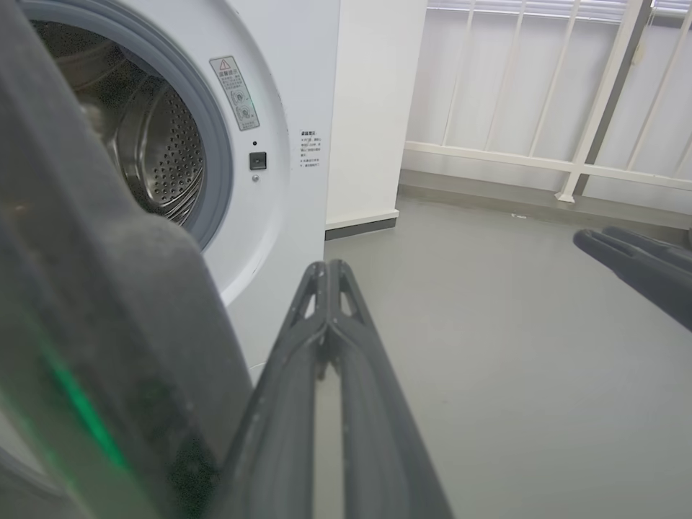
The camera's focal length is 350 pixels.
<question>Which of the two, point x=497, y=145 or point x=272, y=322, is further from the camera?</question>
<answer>Point x=497, y=145, I'd say.</answer>
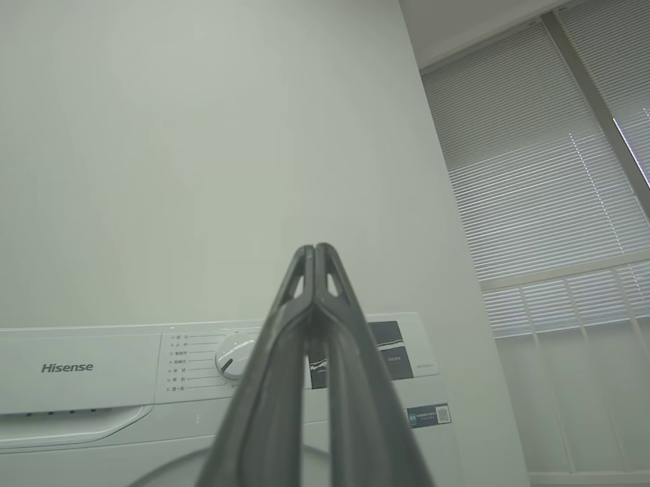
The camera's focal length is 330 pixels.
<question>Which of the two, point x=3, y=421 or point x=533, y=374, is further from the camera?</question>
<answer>Point x=533, y=374, I'd say.</answer>
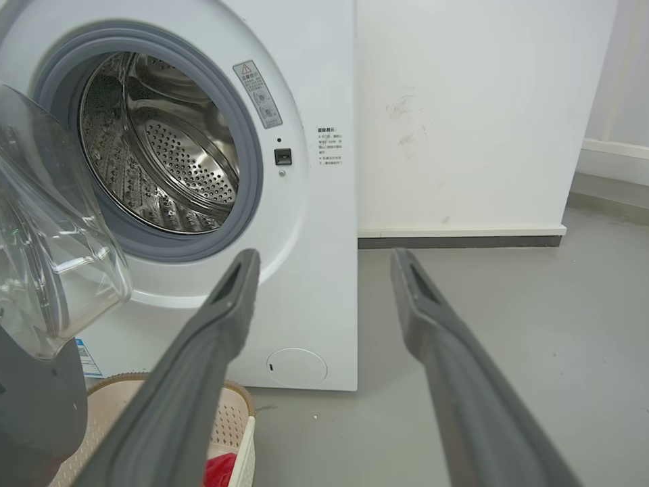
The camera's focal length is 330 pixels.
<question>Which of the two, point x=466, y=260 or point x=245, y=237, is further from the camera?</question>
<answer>Point x=466, y=260, I'd say.</answer>
